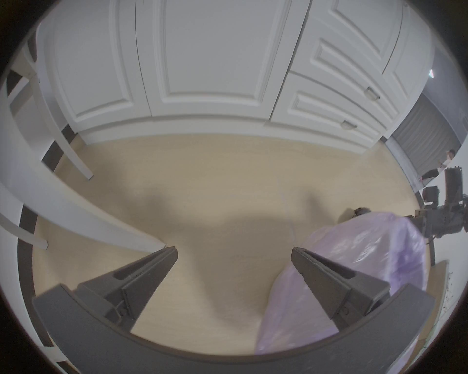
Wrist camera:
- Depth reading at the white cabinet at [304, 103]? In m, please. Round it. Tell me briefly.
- Maybe 0.35 m.
